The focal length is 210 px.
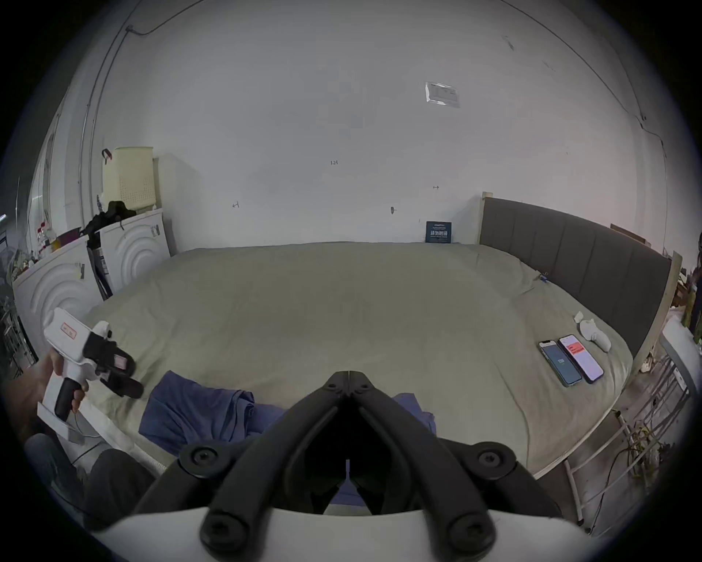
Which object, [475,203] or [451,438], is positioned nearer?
[451,438]

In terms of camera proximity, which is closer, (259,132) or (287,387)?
(287,387)

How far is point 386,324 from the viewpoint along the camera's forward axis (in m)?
0.470

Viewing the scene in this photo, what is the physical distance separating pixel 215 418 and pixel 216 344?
0.254m

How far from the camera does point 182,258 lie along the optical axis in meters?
0.978

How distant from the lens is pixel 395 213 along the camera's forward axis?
119.5cm

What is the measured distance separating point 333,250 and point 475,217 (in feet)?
3.202

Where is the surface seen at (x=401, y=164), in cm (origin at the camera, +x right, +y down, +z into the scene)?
(29.5, -68.5, 107.0)

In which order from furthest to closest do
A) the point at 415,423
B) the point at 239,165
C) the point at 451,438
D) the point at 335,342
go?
the point at 239,165 → the point at 335,342 → the point at 451,438 → the point at 415,423

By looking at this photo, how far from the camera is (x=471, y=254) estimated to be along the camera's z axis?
0.913m

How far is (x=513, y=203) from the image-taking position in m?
0.801

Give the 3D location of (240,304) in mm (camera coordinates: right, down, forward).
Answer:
(-320, 67, 544)

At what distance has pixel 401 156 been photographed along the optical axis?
1.049 meters

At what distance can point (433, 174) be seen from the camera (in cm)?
109.0

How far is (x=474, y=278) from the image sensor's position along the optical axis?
2.210 ft

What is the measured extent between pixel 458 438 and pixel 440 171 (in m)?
1.305

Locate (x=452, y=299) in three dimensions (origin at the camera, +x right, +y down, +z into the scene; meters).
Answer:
(0.293, 0.051, 0.556)

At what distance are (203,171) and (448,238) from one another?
5.578 feet

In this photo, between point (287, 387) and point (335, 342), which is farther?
point (335, 342)

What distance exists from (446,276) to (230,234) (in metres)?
1.299

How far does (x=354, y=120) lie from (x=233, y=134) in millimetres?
752

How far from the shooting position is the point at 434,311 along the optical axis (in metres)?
0.505

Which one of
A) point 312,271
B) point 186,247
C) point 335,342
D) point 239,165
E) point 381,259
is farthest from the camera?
point 186,247
